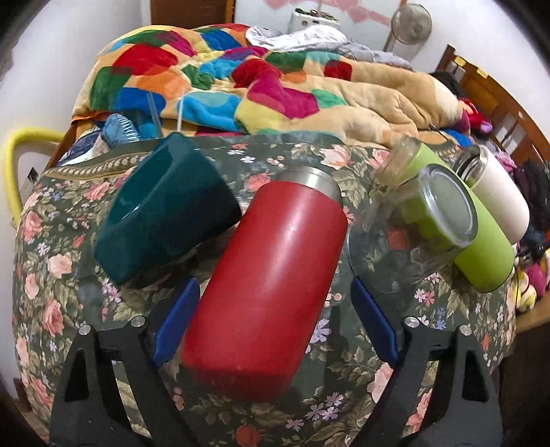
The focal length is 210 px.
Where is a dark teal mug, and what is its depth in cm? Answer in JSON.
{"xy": [161, 220], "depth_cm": 9.3}
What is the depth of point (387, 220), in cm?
11.7
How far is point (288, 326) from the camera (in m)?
0.08
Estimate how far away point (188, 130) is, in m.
0.35
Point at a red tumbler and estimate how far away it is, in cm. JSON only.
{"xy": [268, 281], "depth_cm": 8.7}
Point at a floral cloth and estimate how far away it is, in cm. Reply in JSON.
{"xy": [347, 382], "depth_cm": 11.3}
